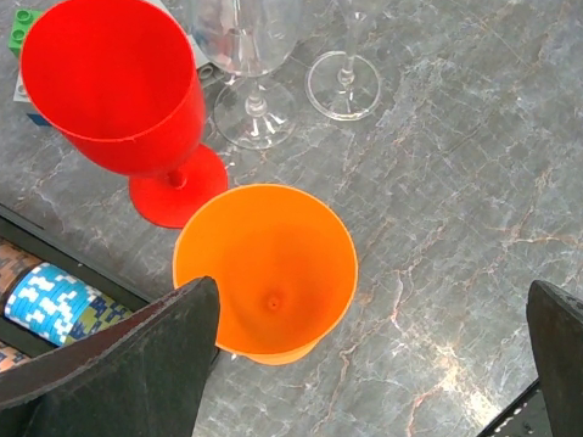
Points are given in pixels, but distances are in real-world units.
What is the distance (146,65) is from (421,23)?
0.903ft

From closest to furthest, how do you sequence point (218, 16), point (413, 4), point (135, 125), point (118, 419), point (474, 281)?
point (118, 419)
point (218, 16)
point (135, 125)
point (474, 281)
point (413, 4)

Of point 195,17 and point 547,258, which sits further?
point 547,258

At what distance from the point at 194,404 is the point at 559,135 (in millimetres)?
435

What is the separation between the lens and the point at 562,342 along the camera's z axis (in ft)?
0.36

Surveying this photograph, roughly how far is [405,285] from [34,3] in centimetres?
39.0

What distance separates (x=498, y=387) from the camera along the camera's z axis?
0.39 m

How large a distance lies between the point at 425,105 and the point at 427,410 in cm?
25.9

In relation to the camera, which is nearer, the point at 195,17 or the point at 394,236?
the point at 195,17

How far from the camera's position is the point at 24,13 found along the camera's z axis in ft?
1.35

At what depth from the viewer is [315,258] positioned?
0.29 meters

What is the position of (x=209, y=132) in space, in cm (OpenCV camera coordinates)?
(-6.4, -7.1, 45.1)

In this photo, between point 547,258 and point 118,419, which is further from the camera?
point 547,258

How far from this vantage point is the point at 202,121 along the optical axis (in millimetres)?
314

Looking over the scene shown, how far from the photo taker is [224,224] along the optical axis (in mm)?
274

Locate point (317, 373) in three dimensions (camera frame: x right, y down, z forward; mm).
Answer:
(20, 115, 392)

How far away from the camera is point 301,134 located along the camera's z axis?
45.1 centimetres

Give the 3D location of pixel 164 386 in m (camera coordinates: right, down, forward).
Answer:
(-0.026, 0.035, 0.116)

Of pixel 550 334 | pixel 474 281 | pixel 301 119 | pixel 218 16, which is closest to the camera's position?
pixel 550 334

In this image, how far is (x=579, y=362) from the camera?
0.331ft

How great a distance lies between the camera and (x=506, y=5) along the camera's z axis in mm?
495

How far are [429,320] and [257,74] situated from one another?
0.730ft

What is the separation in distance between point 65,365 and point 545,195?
1.412 feet
